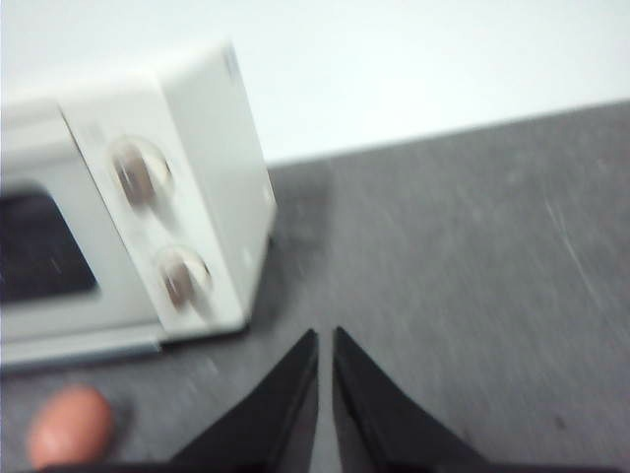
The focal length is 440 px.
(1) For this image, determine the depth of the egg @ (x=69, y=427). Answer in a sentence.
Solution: The depth of the egg @ (x=69, y=427) is 27.7 centimeters.
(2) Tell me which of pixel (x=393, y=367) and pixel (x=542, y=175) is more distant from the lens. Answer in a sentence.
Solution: As for pixel (x=393, y=367) and pixel (x=542, y=175), the farther away is pixel (x=542, y=175).
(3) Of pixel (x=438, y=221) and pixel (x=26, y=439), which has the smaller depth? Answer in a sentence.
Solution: Looking at pixel (x=438, y=221) and pixel (x=26, y=439), the camera sits closer to pixel (x=26, y=439).
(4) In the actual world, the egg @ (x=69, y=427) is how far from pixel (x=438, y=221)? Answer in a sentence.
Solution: Between the egg @ (x=69, y=427) and pixel (x=438, y=221), the distance is 36.9 centimeters.
